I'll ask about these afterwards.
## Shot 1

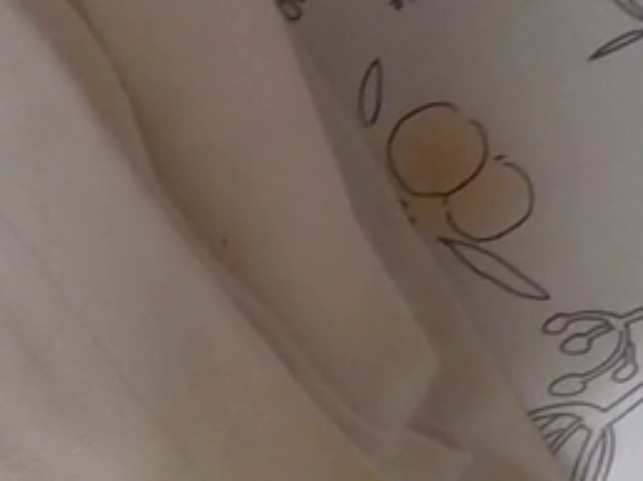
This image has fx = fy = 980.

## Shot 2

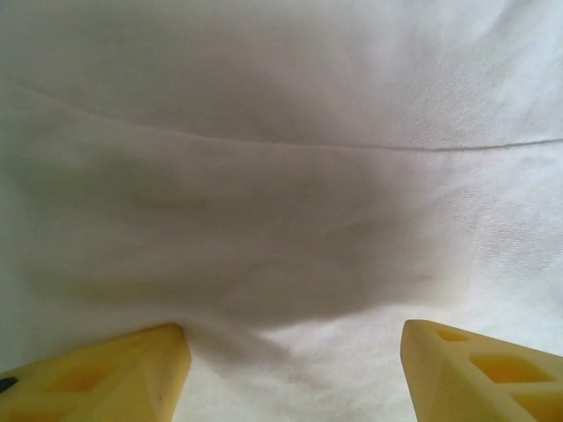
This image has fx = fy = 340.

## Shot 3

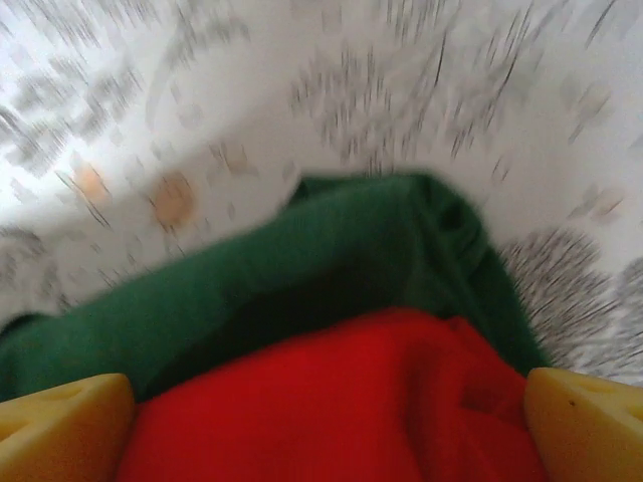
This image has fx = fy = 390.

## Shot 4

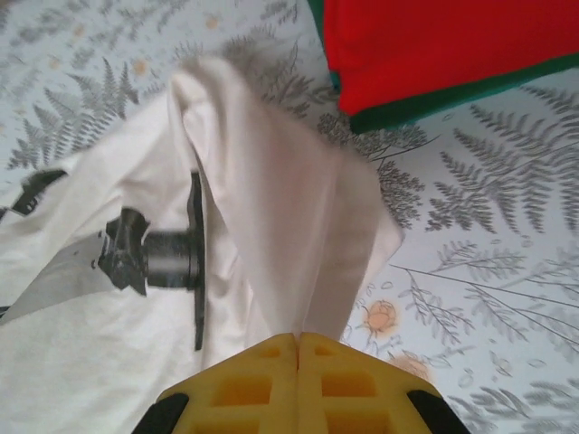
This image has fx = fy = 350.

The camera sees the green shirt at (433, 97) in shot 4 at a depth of 0.196 m.
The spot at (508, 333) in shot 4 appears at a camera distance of 0.205 m.
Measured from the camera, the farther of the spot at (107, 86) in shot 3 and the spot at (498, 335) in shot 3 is the spot at (107, 86) in shot 3.
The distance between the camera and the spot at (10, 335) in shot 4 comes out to 0.266 m.
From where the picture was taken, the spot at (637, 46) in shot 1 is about 0.101 m away.
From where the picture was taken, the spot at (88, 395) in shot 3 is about 0.079 m away.
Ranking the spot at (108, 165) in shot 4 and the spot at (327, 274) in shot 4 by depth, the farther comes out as the spot at (108, 165) in shot 4.
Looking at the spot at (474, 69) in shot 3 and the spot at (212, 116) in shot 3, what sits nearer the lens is the spot at (474, 69) in shot 3.
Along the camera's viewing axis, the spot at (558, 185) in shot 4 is 0.213 m out.
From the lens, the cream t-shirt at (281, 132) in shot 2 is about 0.098 m away.
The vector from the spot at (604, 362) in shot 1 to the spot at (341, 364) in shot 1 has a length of 0.030 m.
